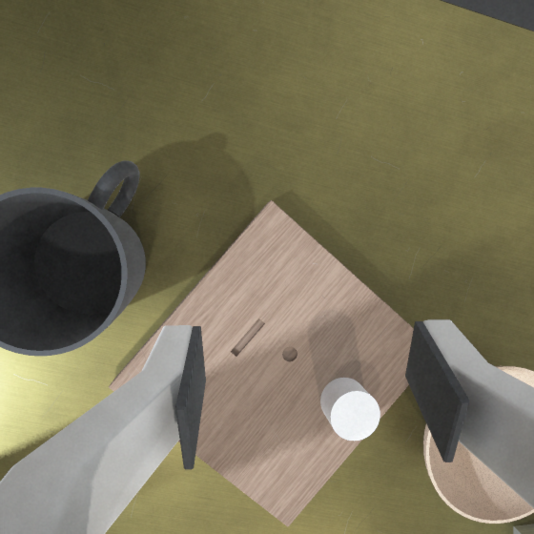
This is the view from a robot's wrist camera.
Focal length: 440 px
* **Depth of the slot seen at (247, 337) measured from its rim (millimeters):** 5
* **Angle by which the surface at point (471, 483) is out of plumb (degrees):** 41
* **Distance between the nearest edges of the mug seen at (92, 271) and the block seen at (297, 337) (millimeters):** 28
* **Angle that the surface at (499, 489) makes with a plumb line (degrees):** 37
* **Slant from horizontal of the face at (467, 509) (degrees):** 71
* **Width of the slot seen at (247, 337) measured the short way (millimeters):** 6
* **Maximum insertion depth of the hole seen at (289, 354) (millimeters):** 4
